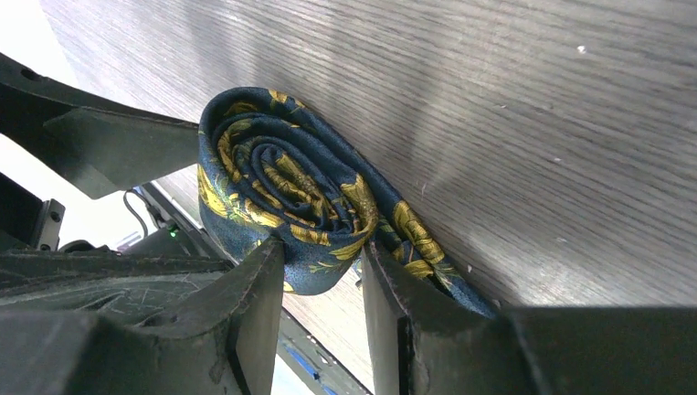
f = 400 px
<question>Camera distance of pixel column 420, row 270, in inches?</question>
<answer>5.5 inches.</answer>
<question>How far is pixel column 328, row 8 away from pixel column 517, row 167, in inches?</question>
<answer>2.9 inches.</answer>
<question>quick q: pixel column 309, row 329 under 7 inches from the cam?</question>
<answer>No.</answer>
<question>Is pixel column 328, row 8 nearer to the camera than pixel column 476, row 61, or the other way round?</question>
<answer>Pixel column 476, row 61.</answer>
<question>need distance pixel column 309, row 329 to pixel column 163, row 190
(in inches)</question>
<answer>9.4 inches.</answer>
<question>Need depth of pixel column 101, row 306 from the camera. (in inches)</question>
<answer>5.1 inches.</answer>
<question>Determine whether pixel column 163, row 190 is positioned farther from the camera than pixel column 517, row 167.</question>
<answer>Yes.</answer>
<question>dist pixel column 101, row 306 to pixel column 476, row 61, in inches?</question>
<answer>5.4 inches.</answer>
